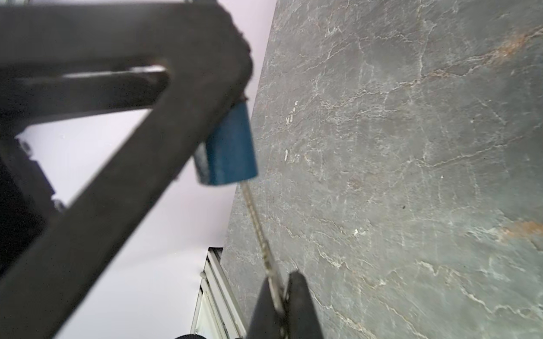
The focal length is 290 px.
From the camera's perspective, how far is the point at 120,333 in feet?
1.97

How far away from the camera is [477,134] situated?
0.18 m

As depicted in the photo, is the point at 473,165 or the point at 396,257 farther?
the point at 396,257

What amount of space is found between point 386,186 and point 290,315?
0.19 m

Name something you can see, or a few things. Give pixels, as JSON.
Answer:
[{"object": "key", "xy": [260, 231]}]

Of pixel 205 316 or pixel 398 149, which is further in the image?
pixel 205 316

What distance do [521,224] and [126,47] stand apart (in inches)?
7.78

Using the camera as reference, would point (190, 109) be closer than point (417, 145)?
Yes

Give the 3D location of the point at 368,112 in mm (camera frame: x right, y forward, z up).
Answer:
(93, 268, 52)

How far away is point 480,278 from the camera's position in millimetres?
174

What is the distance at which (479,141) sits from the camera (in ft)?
0.58

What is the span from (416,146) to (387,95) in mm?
55

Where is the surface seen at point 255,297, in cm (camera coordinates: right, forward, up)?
(-2.0, 42.9, -16.1)

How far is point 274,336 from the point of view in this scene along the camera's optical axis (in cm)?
7.5

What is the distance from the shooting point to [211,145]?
0.205ft

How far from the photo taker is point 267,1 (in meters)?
0.56

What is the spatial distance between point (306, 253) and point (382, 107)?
0.17 metres

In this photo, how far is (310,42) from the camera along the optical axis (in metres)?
0.38
